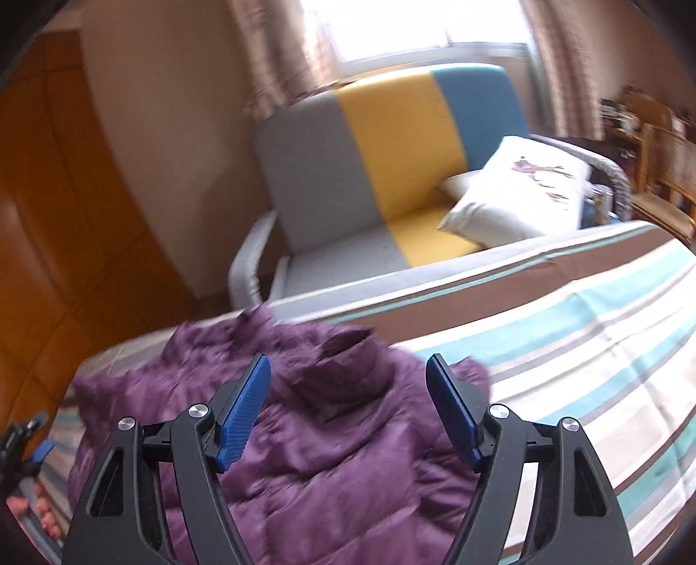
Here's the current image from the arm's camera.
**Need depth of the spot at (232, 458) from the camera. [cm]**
About 6.3 cm.

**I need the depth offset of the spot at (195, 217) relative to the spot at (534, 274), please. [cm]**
About 100.7 cm.

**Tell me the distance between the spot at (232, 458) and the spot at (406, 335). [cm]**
About 22.1 cm.

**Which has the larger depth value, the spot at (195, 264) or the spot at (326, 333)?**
The spot at (195, 264).

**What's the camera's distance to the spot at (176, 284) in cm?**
About 142.7 cm.

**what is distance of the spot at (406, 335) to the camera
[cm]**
About 26.3 cm.

